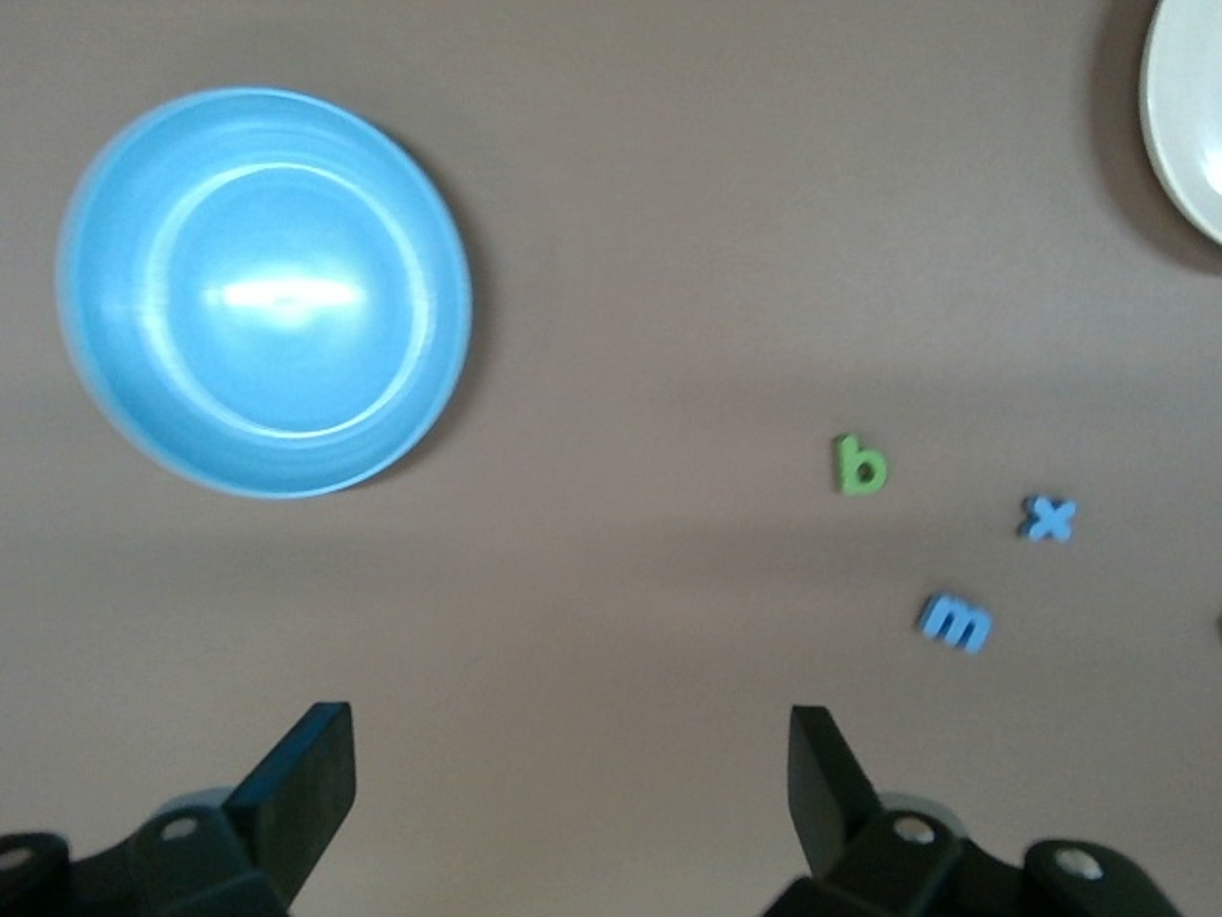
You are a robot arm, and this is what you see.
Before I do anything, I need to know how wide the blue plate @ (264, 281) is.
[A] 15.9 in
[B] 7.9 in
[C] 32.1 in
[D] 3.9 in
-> [B] 7.9 in
